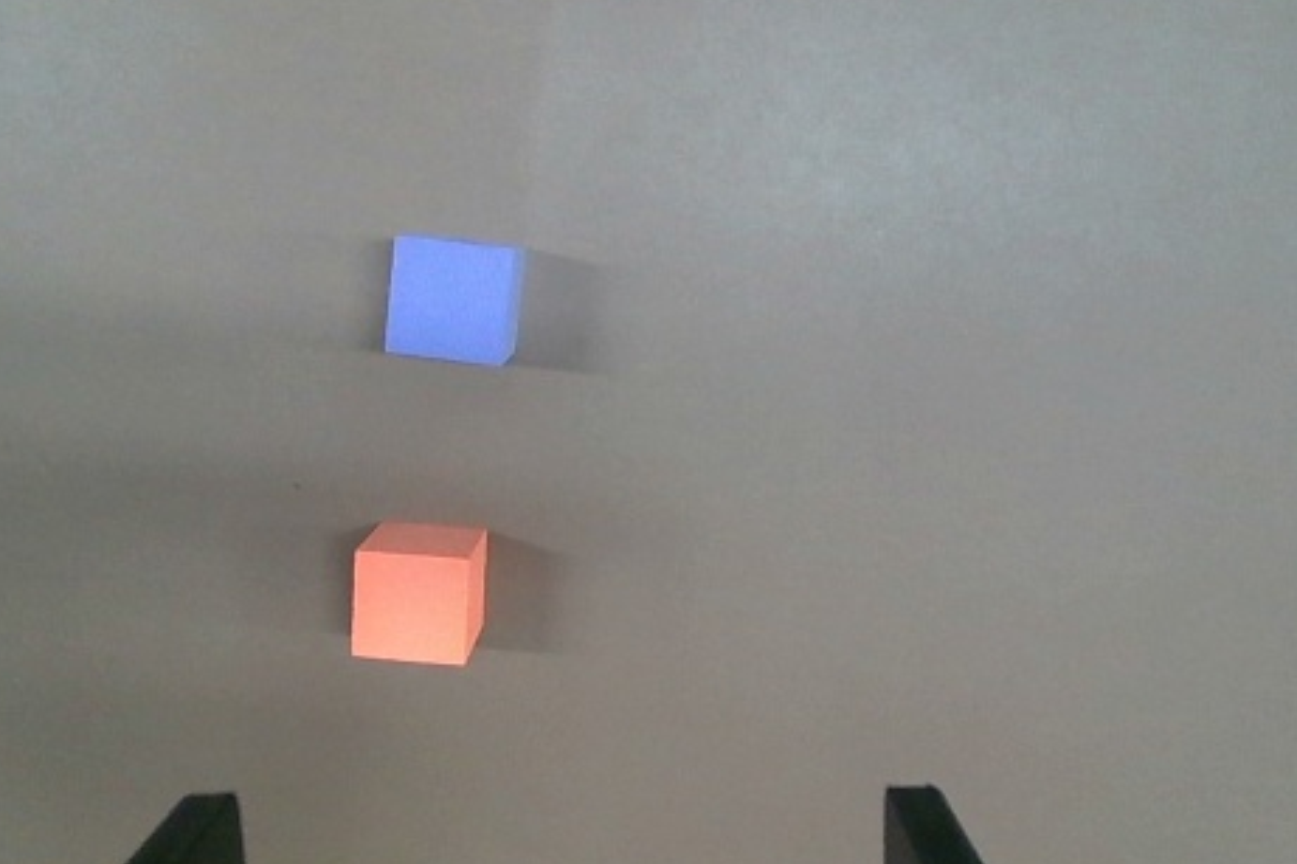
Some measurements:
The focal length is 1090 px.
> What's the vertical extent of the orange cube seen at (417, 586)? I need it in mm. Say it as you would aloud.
fifty-eight millimetres
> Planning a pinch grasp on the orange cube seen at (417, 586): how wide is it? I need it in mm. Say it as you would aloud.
sixty-seven millimetres
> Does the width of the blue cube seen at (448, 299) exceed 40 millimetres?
yes
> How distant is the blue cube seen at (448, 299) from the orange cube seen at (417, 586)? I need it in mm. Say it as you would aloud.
one hundred fifty-three millimetres
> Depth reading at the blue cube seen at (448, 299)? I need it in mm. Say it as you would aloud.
five hundred forty-four millimetres
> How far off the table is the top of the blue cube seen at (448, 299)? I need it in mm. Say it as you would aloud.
fifty-nine millimetres
